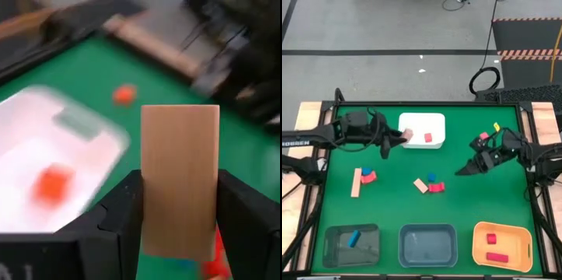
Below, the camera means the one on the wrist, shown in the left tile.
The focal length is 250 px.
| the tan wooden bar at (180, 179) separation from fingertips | 1.6 centimeters |
